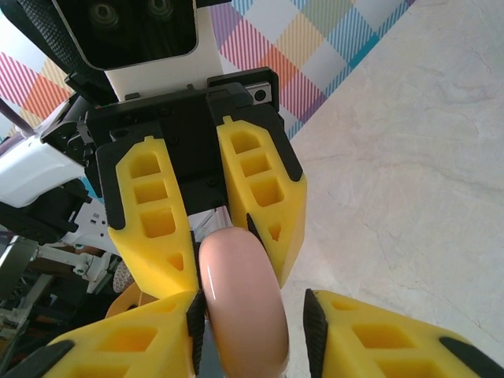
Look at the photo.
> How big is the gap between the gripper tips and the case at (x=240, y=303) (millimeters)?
Estimated at 17mm.
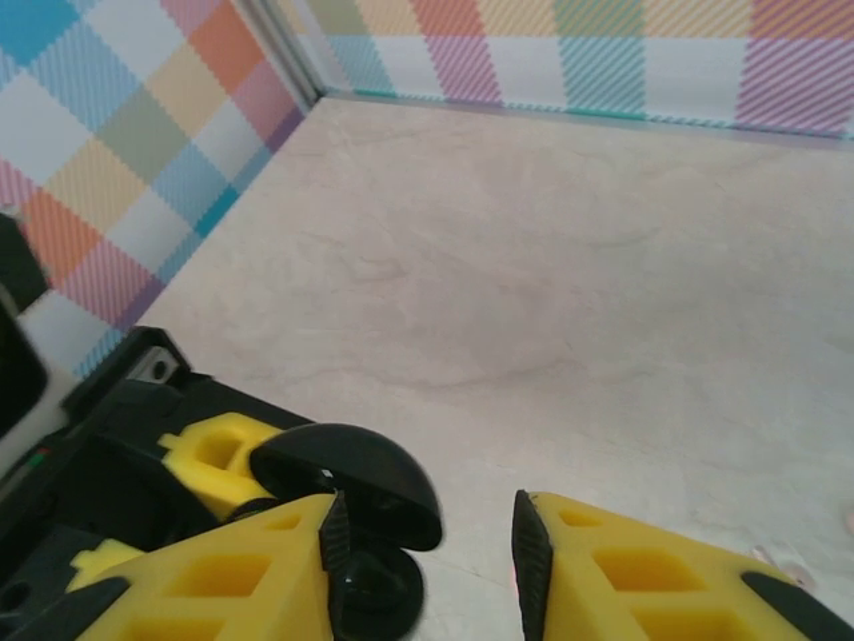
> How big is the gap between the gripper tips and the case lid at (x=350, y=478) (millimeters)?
Estimated at 26mm.
